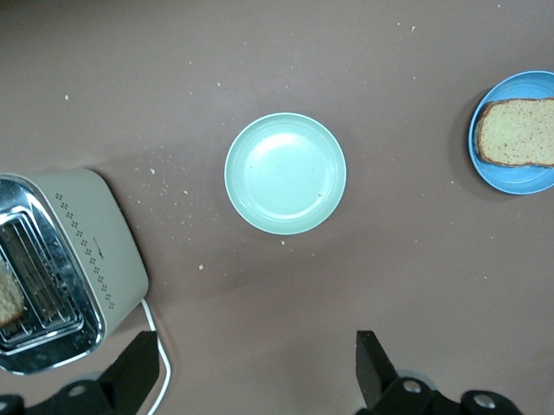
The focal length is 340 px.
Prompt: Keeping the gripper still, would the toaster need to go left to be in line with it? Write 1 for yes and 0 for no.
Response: 0

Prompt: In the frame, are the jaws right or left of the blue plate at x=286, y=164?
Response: Left.

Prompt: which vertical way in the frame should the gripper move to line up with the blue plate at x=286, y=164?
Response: Up.

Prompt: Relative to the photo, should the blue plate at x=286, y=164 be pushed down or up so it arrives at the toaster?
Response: Down.

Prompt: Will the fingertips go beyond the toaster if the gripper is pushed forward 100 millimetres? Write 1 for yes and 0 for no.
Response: 0

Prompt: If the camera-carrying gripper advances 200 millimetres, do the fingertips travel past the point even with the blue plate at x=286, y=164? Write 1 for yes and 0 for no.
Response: 0

